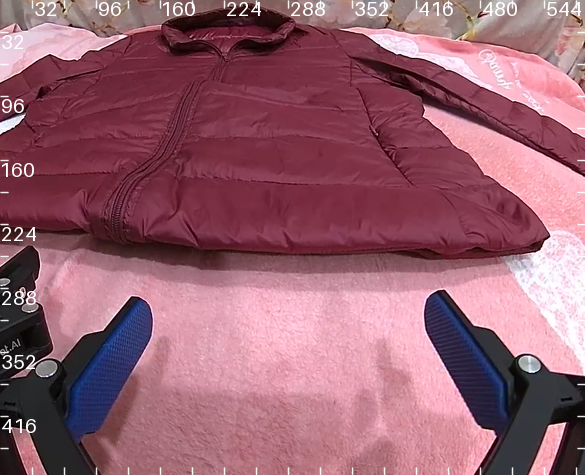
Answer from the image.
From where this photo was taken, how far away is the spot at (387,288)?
It's 17.7 cm away.

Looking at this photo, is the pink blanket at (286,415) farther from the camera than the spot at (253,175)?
no

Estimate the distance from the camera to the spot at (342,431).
Depth: 12.1 cm.

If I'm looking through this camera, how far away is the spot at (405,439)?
Estimated at 11.8 cm.

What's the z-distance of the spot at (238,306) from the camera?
Estimated at 16.5 cm.

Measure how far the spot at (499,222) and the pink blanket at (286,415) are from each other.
Roughly 16.3 cm.

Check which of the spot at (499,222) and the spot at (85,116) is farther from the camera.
That would be the spot at (85,116).

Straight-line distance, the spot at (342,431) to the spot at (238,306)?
About 8.0 cm apart.

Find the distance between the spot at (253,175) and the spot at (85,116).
Roughly 22.1 cm in a straight line.

